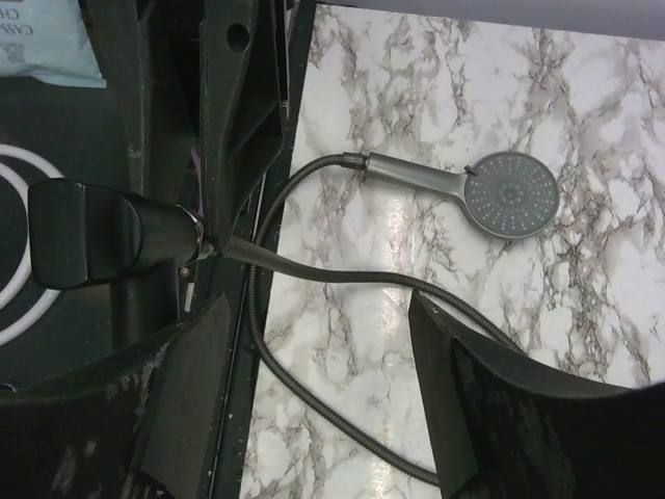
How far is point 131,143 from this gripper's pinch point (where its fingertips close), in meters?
0.092

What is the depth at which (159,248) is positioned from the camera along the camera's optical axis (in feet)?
0.373

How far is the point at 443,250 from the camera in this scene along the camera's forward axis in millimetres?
527

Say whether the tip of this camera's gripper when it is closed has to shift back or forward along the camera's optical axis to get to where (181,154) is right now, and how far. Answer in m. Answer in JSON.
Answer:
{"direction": "forward", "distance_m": 0.041}

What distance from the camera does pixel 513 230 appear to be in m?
0.503

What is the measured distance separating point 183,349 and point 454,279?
457 millimetres

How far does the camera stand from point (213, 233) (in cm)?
15.7

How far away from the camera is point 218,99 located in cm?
15.1

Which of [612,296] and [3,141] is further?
[3,141]

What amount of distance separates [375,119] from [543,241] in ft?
0.921

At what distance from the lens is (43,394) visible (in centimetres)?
6.6

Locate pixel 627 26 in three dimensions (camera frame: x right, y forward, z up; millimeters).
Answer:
(454, 628, 350)

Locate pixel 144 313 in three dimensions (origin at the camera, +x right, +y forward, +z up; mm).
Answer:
(-55, 116, -18)

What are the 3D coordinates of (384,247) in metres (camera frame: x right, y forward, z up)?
(0.064, 0.528, 0.005)

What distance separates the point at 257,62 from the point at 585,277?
508 millimetres

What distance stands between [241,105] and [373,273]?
0.350m

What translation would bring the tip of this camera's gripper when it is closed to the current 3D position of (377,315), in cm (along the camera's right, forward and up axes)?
(5.9, 35.7, -5.9)

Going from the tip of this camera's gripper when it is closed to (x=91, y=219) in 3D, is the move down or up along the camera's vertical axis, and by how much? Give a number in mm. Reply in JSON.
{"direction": "up", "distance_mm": 27}

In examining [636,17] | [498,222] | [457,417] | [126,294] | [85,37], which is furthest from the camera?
[636,17]

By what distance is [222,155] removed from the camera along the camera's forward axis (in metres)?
0.155

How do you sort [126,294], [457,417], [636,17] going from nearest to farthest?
[457,417] < [126,294] < [636,17]

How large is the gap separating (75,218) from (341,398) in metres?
0.437

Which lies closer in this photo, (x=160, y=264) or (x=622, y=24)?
(x=160, y=264)

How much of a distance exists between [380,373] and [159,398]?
0.427m

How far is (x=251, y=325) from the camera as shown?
49.5cm

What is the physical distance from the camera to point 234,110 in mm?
154

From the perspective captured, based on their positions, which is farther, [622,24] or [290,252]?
[622,24]
